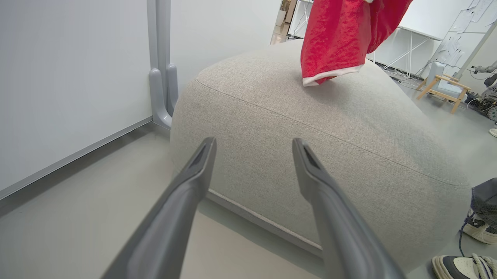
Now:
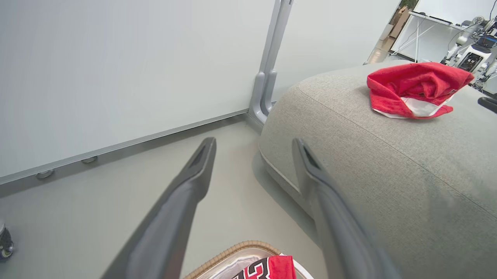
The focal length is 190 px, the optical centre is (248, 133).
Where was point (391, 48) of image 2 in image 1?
[288, 32]
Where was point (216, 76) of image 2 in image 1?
[86, 83]
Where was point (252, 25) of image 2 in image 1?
[122, 9]
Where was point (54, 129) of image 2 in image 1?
out of view
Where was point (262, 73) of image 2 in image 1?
[157, 70]
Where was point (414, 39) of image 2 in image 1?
[305, 22]
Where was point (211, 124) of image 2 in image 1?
[111, 144]
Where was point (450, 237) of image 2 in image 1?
[388, 206]
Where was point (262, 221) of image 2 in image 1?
[199, 249]
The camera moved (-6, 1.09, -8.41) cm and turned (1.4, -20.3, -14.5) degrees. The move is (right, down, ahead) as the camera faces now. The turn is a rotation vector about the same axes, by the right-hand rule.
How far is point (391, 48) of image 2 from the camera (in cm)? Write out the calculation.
Same point in image 1: (288, 32)
Lens distortion: small
With the camera's turn undone = (288, 32) rotated by (-1.4, 20.3, 14.5) degrees = (396, 45)
Parallax in x = 396 - 391 = 5 px, too small to triangulate
Depth ~ 342.7 cm
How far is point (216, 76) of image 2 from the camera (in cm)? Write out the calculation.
Same point in image 1: (86, 83)
Lens distortion: too large to triangulate
Depth ~ 59.0 cm
